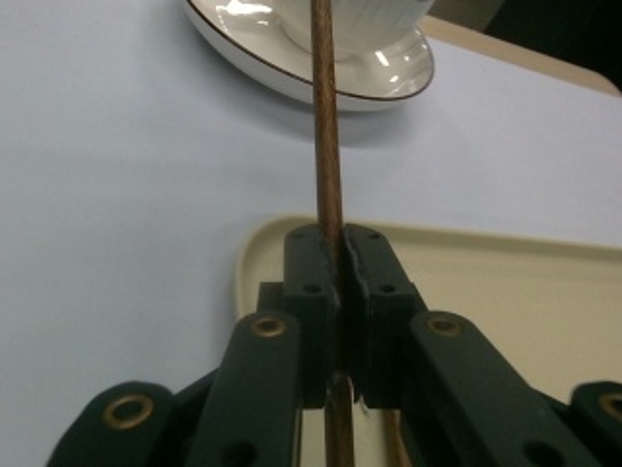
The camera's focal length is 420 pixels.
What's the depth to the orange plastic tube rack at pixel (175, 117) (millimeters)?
Not in view
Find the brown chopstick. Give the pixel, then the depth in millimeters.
(327, 127), 118 mm
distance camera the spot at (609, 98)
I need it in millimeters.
487 mm
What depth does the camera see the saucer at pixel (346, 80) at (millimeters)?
281 mm
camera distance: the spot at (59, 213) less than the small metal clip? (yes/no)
Not in this picture
